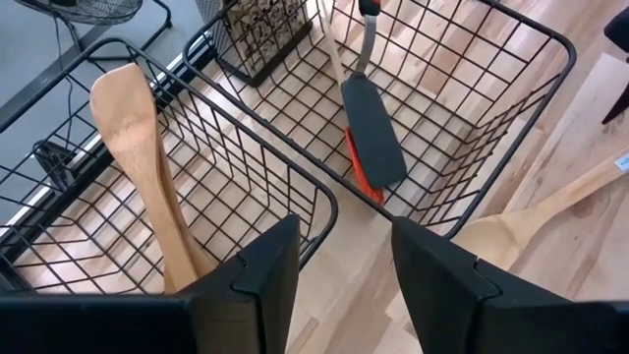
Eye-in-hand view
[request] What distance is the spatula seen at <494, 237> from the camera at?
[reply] 34.2 cm
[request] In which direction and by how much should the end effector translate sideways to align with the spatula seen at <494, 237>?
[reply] right 18.2 cm
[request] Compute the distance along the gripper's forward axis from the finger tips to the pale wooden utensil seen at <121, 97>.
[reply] 21.9 cm
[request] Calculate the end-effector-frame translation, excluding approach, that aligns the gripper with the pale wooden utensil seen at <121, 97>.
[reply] left 20.1 cm / up 2.5 cm
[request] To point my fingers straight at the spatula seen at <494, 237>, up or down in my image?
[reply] down
